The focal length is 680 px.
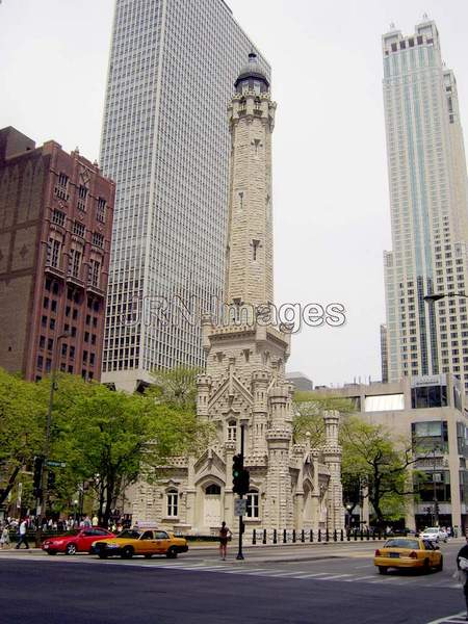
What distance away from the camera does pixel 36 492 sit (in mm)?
39156

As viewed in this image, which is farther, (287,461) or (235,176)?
(235,176)

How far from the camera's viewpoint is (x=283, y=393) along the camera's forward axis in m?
62.2

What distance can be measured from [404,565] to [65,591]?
1486cm

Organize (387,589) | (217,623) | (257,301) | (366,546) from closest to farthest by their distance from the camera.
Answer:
(217,623), (387,589), (366,546), (257,301)

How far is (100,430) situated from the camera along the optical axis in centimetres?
4831

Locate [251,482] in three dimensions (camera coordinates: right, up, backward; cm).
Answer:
(152, -1505, -5994)

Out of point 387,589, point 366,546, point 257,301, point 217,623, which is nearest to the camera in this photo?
point 217,623

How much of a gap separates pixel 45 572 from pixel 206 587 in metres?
6.73

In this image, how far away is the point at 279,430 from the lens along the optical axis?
59906mm

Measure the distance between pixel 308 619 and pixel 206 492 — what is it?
4817 centimetres

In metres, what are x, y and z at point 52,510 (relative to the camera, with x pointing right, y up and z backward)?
(-17.76, -19.39, -66.25)

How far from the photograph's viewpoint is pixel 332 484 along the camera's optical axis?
70.6m

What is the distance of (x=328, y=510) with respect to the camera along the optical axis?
7044 centimetres

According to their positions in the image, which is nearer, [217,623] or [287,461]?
[217,623]

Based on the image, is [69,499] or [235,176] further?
[235,176]

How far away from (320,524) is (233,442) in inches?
529

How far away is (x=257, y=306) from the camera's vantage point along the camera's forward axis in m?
66.5

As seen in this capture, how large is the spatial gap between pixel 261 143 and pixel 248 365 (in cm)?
2475

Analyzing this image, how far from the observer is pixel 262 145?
240ft

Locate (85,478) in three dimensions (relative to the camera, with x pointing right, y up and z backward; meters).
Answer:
(-11.29, -12.71, -51.56)

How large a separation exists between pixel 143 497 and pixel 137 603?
48.9m

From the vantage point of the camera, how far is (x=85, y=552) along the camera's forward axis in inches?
1483
